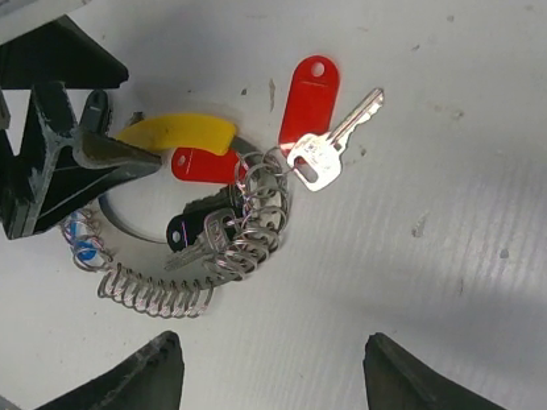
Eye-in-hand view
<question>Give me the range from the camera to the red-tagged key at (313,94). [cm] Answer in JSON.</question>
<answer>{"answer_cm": 23.5}</answer>
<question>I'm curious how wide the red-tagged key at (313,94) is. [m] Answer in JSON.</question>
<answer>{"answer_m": 0.022}</answer>
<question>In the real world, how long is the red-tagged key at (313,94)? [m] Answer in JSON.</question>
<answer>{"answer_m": 0.036}</answer>
